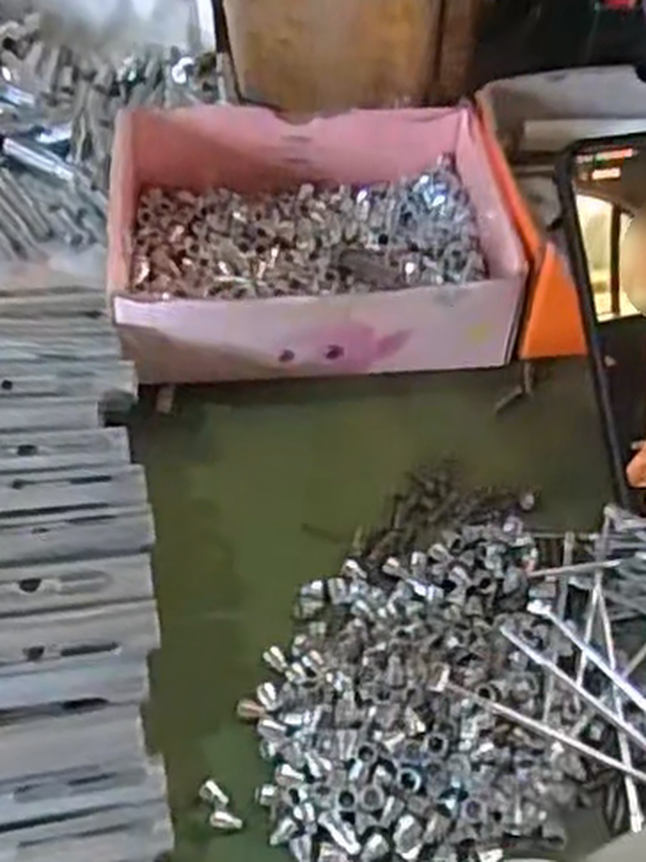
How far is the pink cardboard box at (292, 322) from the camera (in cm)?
47.2
